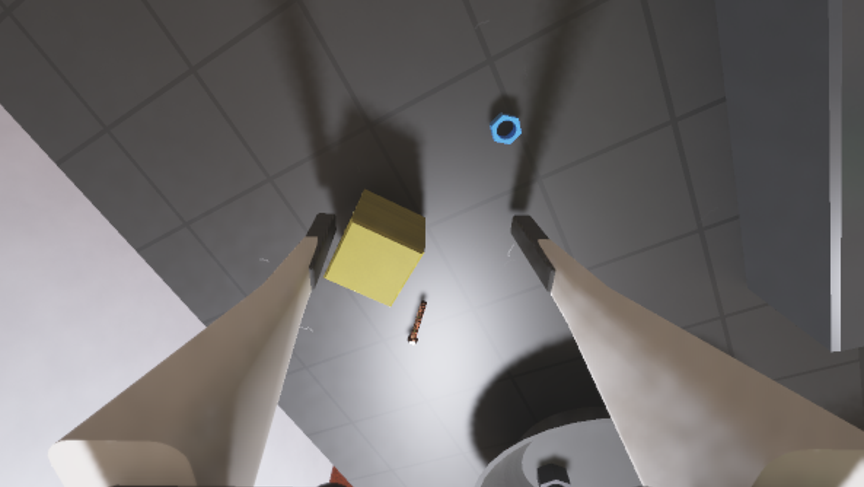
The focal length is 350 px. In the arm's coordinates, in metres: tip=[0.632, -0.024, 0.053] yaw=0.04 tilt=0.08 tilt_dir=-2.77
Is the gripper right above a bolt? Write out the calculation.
Bolt: at (417, 324)
Spot straight below the gripper: (423, 214)
Error right in the picture ~ 0.000 m
Error up in the picture ~ -0.057 m
Picture right, in the arm's axes = (cos(yaw), sin(yaw)) = (cos(0.04), sin(0.04)) = (0.999, 0.040)
Picture up, in the arm's axes = (-sin(yaw), cos(yaw)) = (-0.040, 0.999)
Move = error right * picture right + error up * picture up = 0.000 * (0.999, 0.040) + (-0.057) * (-0.040, 0.999) = (0.002, -0.057) m
Goal = tip + move = (0.632, -0.024) + (0.002, -0.057) = (0.634, -0.081) m
Length of the move = sqrt(0.002**2 + (-0.057)**2) = 0.057 m
Lined up (within 0.02 m)? 0.057 >= 0.02, so no
